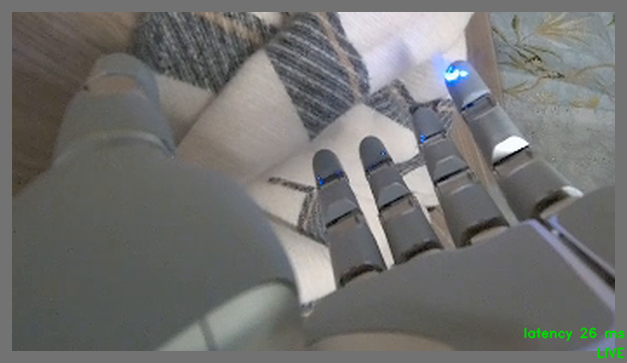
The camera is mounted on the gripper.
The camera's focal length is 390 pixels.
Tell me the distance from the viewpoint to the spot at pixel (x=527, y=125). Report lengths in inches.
32.3
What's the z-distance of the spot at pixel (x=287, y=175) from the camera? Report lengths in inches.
8.9
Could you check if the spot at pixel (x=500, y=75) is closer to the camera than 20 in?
nope
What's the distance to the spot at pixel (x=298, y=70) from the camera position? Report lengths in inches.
6.8
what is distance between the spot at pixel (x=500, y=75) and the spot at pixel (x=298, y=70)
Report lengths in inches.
28.4
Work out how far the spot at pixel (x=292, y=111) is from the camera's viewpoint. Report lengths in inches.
7.0
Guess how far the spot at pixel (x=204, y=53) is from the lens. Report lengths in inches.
7.1
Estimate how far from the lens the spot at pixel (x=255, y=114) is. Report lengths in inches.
7.0
